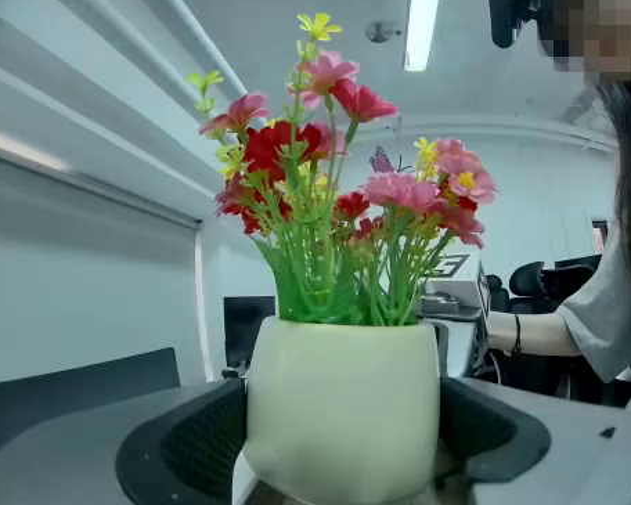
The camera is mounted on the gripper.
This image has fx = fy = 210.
**The surface at (237,324) is how far from the camera, in cm? A rough figure will do.**
105 cm

**Work out how far the surface at (169,169) is from the camera's viewpoint. In cm, please. A rough figure will do.**
102 cm

**Give the depth of the surface at (457,136) relative to the camera. In cm, please. A rough figure will do.**
179 cm

**Relative to the camera, is the surface at (194,285) farther off than the surface at (503,179)?**
no

**the camera and the surface at (175,276) more than 290 cm apart?**
no

